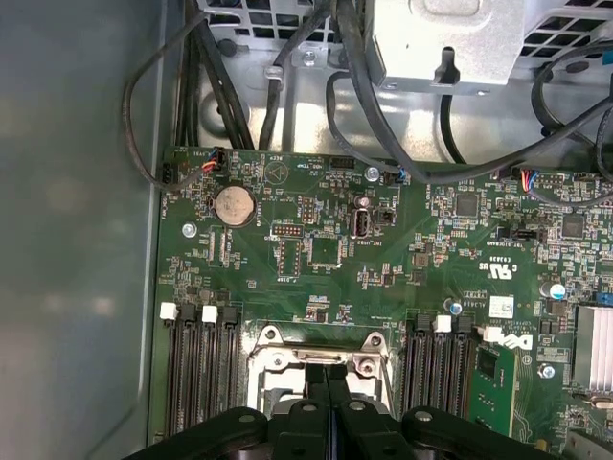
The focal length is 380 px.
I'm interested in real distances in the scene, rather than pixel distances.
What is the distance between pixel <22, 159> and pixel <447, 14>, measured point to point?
about 133 millimetres
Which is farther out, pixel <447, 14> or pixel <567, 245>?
pixel <567, 245>
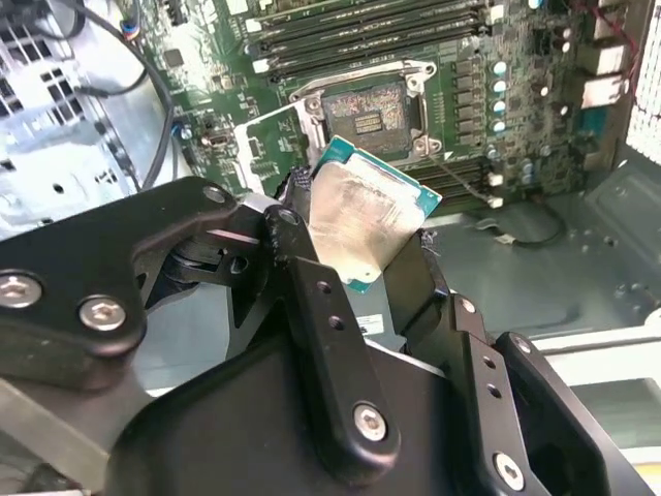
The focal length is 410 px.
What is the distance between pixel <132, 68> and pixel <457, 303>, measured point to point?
about 289 millimetres
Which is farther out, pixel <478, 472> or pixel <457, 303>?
pixel <457, 303>
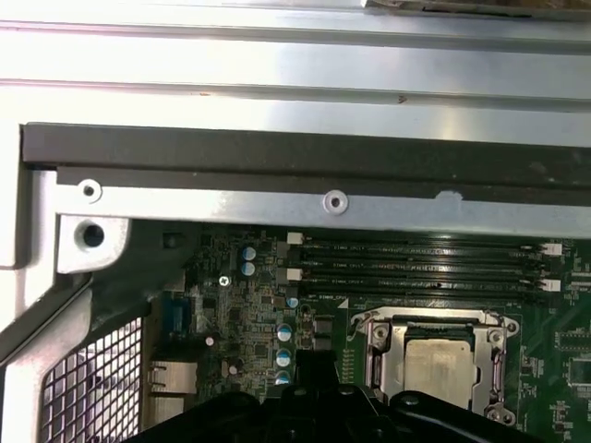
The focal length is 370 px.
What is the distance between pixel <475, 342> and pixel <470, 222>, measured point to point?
about 173 millimetres
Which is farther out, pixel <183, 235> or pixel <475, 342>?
pixel <475, 342>
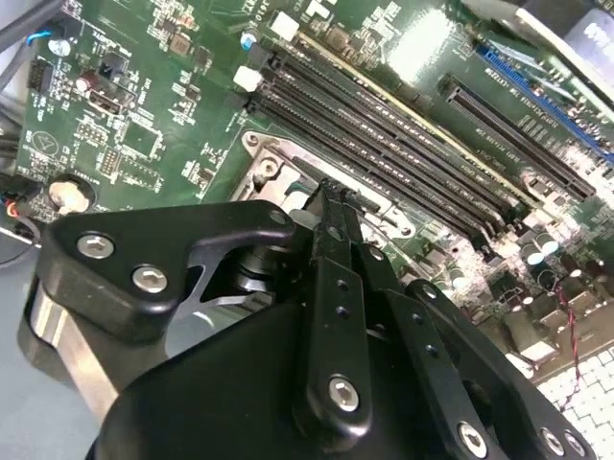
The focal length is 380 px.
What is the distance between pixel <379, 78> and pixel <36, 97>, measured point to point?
about 154 millimetres
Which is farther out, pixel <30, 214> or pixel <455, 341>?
pixel <30, 214>
